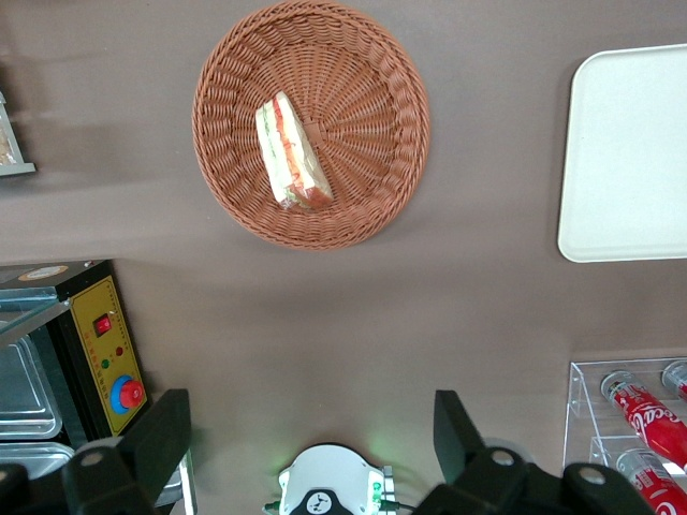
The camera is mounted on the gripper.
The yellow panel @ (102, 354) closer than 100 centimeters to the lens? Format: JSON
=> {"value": true}
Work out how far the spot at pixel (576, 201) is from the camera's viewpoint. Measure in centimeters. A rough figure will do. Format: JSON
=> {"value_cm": 56}
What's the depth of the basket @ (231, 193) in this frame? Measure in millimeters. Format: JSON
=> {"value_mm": 552}
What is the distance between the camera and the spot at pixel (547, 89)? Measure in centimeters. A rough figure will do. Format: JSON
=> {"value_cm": 52}
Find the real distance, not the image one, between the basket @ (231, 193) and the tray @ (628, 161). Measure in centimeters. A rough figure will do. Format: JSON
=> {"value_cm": 52}
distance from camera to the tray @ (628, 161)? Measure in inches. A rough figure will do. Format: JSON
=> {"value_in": 21}
